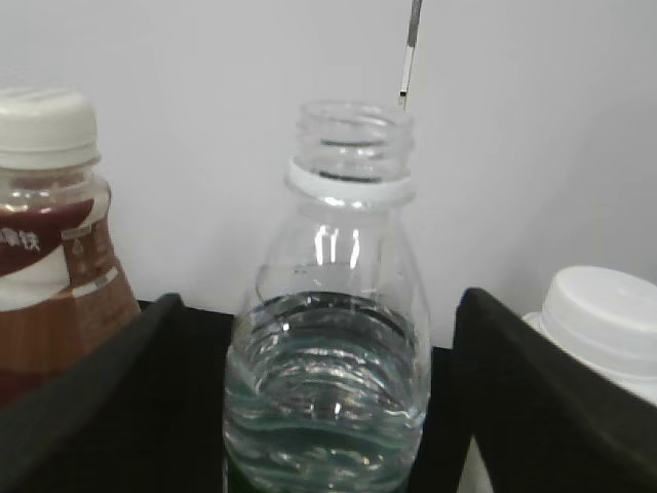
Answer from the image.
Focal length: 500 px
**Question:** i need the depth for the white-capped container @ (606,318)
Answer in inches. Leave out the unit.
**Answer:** 5.7

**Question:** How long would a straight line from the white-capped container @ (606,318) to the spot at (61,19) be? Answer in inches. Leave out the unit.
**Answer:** 12.0

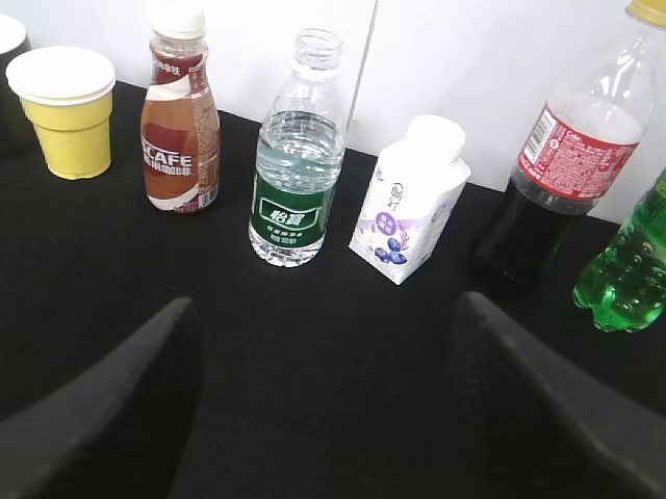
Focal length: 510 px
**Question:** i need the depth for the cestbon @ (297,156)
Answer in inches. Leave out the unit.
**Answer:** 12.8

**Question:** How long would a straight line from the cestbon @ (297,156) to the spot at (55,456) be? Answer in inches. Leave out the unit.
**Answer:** 10.7

